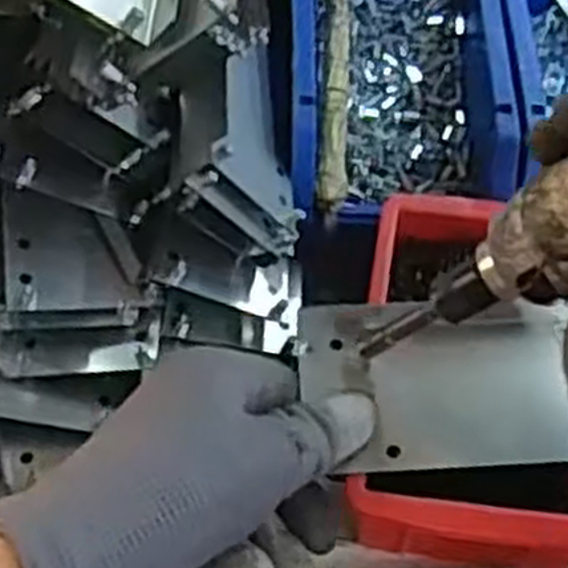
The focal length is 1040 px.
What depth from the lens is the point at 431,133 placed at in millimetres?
503

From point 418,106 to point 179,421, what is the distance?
241 millimetres

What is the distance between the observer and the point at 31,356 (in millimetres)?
430

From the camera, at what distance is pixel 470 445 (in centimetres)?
40.5

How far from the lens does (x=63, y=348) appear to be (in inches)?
16.95

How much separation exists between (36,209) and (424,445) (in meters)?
0.186

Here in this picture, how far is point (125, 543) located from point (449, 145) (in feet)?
0.908

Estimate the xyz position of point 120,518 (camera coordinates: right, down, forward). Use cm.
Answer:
(-4.5, 6.5, 29.3)

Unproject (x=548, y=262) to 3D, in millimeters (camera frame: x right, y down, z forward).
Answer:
(82, -7, 317)

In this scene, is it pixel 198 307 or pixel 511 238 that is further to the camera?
pixel 198 307

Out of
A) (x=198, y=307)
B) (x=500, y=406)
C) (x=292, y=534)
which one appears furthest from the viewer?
(x=198, y=307)

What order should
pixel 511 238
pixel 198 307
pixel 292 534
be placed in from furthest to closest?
pixel 198 307 > pixel 292 534 > pixel 511 238

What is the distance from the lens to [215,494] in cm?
30.8

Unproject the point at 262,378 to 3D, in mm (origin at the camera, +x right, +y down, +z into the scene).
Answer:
(-7, 33, 369)

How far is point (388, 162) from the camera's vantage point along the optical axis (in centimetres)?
48.6

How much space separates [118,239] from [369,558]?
0.531 feet

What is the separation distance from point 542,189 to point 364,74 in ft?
0.718

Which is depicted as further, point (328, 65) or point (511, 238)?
point (328, 65)

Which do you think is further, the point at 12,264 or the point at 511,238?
the point at 12,264

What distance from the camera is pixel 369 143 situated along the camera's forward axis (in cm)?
48.9

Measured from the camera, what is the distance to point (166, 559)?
30.4cm

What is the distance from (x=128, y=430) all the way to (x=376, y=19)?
282 millimetres

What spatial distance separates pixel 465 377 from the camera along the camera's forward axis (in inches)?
16.18
